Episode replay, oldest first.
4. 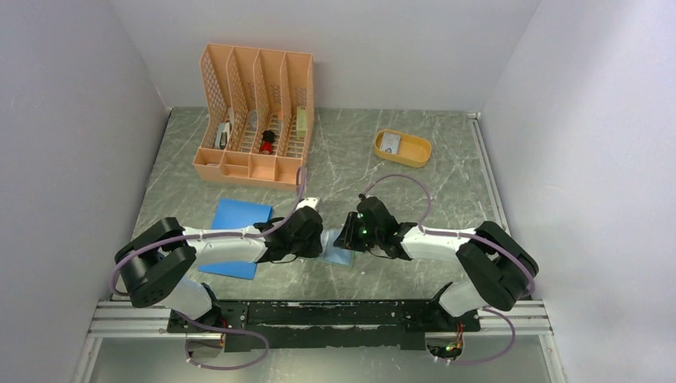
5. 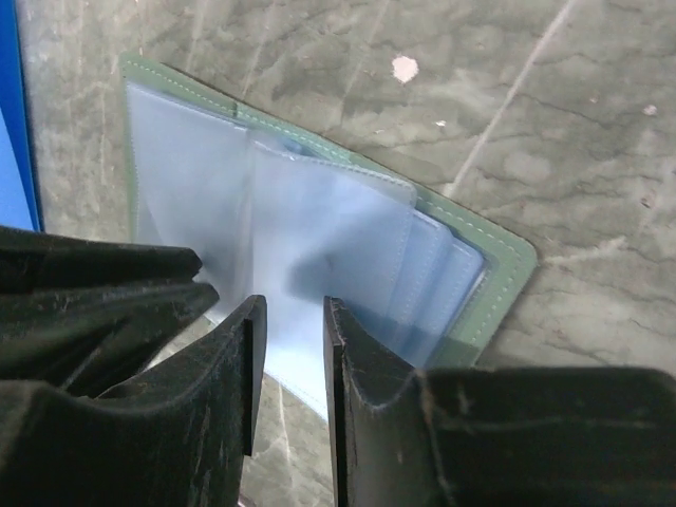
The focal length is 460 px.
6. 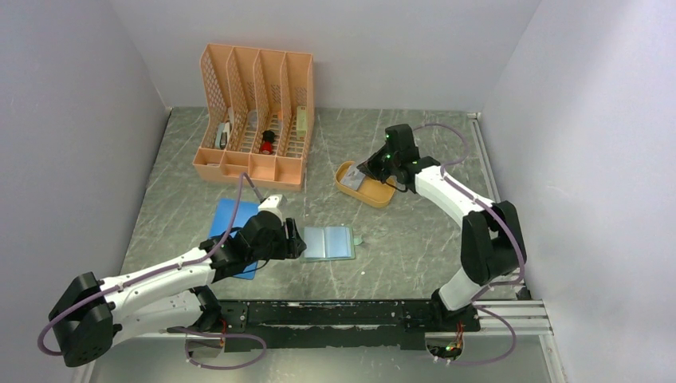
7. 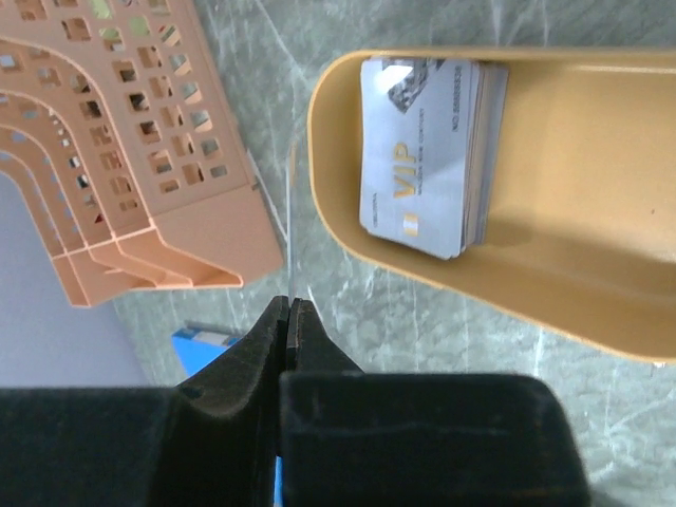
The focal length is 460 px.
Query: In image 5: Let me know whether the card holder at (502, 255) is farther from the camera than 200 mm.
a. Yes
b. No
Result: b.
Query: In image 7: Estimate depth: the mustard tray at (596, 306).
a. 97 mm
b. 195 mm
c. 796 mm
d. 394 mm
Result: b.
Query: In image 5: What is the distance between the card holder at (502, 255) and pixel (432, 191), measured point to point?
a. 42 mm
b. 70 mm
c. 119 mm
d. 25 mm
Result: d.
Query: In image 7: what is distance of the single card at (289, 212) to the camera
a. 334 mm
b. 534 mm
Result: a.
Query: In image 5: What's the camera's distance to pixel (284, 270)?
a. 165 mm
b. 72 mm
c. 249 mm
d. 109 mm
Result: a.
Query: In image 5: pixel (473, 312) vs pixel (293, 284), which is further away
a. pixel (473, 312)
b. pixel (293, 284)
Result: b.
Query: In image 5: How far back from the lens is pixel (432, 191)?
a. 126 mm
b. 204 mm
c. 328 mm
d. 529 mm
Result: a.
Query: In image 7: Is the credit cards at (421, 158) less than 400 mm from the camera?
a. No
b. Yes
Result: b.
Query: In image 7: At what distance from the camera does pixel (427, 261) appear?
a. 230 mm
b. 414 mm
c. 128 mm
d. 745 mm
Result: a.
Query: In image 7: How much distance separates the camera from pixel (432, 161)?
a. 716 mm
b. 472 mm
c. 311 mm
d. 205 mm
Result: d.
